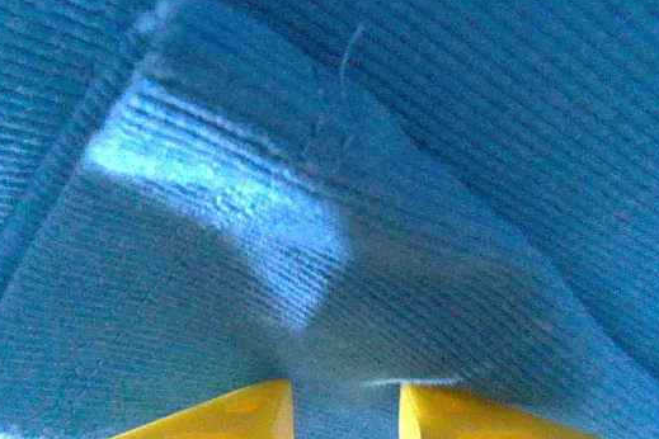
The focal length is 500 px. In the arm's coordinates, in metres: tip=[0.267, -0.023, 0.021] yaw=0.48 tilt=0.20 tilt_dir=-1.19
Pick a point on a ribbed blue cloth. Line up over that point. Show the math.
Ribbed blue cloth: pixel (347, 155)
Where the gripper would land: (346, 399)
Gap right in the image ≈ 0.000 m
Gap up in the image ≈ 0.053 m
Image right, in the arm's axes = (cos(yaw), sin(yaw)) = (cos(0.48), sin(0.48)) = (0.887, 0.462)
Image up, in the arm's axes = (-sin(yaw), cos(yaw)) = (-0.462, 0.887)
Move = gap right * image right + gap up * image up = 0.000 * (0.887, 0.462) + 0.053 * (-0.462, 0.887) = (-0.024, 0.047) m
Target = tip + move = (0.267, -0.023) + (-0.024, 0.047) = (0.243, 0.024) m
Distance to move = sqrt((-0.024)^2 + 0.047^2) = 0.053 m
Lined up already (within 0.02 m)? 0.053 >= 0.02, so no
